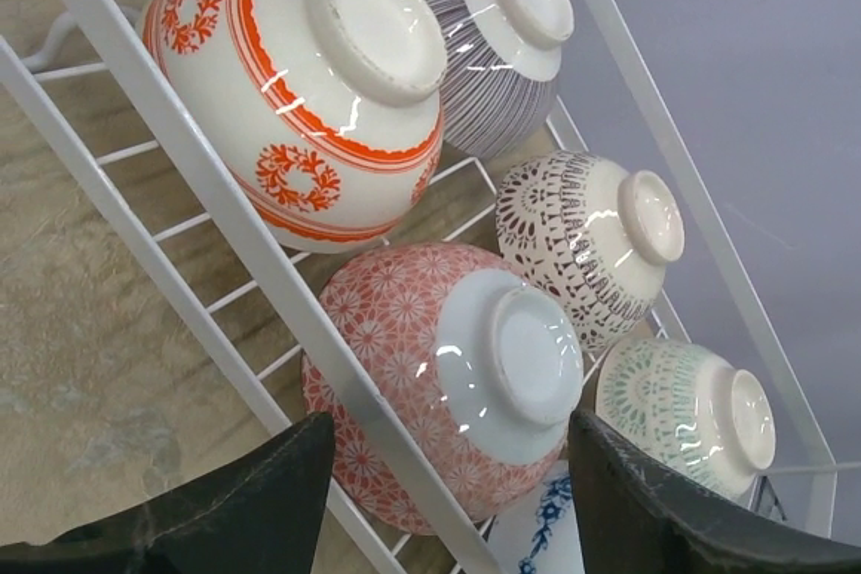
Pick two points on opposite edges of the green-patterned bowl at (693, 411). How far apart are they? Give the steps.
Actual span: about 10.3 cm
Opposite edges: (604, 363), (774, 454)
Apparent span = sqrt((774 - 604)^2 + (454 - 363)^2) = 193 px
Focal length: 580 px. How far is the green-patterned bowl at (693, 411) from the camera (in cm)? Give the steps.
Distance from the camera = focal length * actual span / apparent span = 580 * 10.3 / 193 = 31.0 cm
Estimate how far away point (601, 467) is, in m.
0.11
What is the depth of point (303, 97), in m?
0.17
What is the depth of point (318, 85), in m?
0.17
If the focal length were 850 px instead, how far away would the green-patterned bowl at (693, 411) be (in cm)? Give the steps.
Distance from the camera = focal length * actual span / apparent span = 850 * 10.3 / 193 = 45.4 cm
